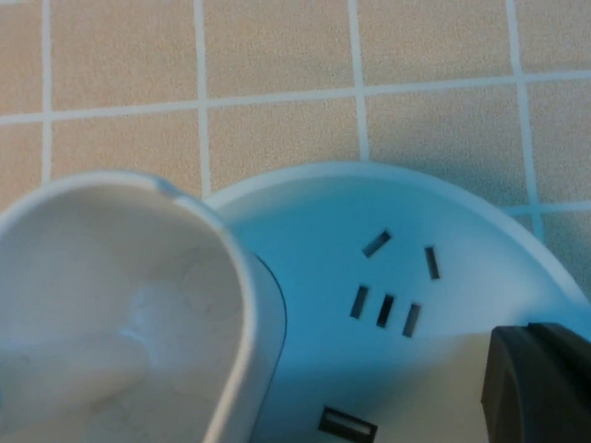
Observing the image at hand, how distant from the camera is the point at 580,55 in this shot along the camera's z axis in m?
0.15

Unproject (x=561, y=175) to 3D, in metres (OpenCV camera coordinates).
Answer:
(0.071, -0.012, 0.146)

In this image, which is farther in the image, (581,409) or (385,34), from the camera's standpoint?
(385,34)

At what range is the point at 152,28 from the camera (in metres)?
0.16

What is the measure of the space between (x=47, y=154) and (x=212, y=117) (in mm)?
46

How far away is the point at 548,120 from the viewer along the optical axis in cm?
14.8

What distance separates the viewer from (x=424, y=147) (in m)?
0.15

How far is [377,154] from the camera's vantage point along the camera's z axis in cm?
15.2

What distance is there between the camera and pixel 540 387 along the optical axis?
0.09 metres

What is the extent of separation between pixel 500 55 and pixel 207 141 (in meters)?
0.09

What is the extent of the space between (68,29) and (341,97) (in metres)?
0.08

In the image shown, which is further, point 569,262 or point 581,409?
point 569,262

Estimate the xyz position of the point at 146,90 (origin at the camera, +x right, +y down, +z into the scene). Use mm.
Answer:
(-42, -37, 158)

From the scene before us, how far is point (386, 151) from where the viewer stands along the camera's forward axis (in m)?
0.15

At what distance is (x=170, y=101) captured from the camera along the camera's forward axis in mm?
158

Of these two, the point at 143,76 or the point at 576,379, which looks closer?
the point at 576,379

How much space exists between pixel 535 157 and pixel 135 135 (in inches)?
4.29

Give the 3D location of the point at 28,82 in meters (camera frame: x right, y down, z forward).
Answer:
(-0.074, -0.039, 0.159)

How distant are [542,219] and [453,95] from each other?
0.04 m

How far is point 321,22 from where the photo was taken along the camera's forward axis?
15.9 cm
